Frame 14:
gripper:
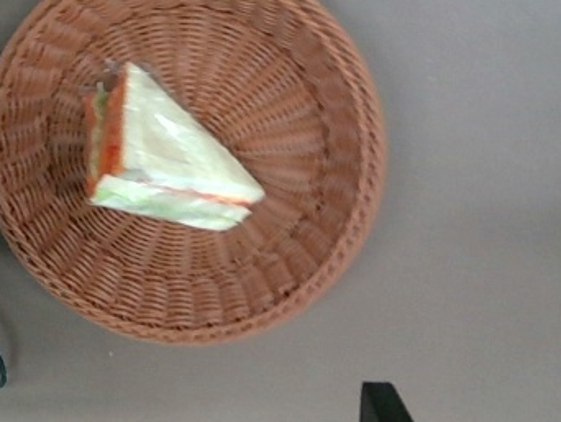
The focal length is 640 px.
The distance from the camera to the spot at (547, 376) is 60 centimeters.
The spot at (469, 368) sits 59 centimeters from the camera.
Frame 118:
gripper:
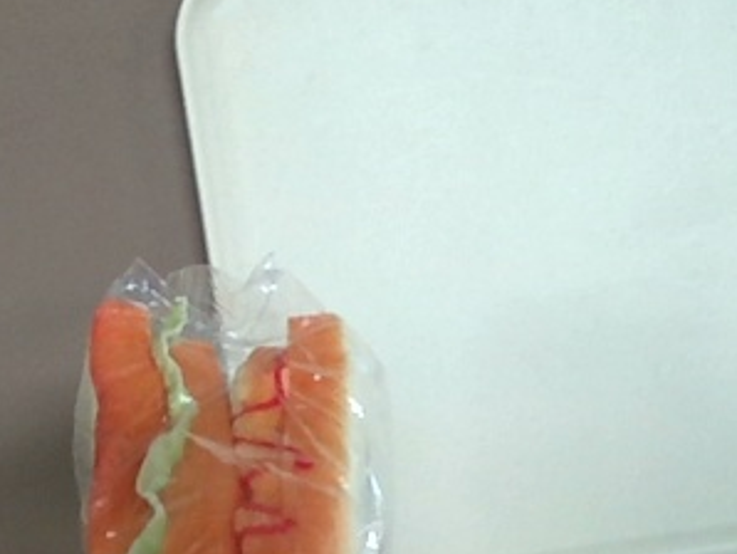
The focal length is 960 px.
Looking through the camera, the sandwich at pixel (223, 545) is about 13 centimeters away.
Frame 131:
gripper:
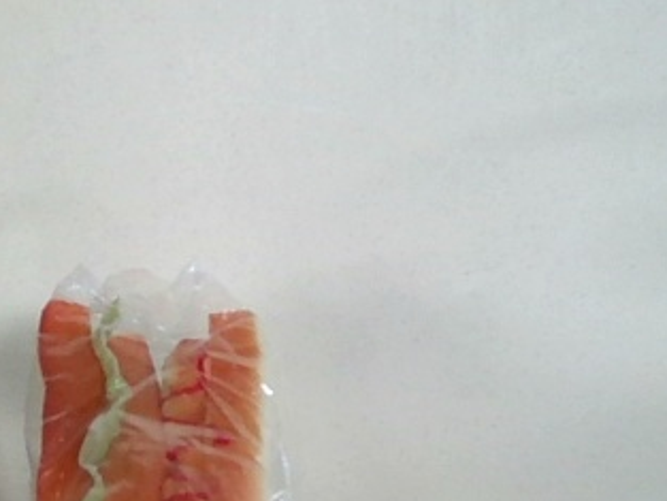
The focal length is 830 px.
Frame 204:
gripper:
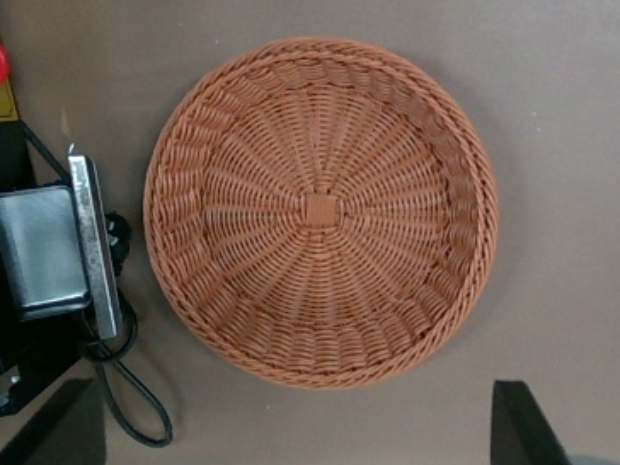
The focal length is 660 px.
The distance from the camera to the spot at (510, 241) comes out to 58 centimeters.
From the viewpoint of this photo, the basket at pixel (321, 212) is 58 centimeters away.
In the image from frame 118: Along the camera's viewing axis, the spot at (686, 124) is 39 centimeters out.
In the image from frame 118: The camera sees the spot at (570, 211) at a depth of 38 centimeters.
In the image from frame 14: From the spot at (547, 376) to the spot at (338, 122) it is 31 centimeters.
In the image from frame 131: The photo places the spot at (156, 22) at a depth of 28 centimeters.
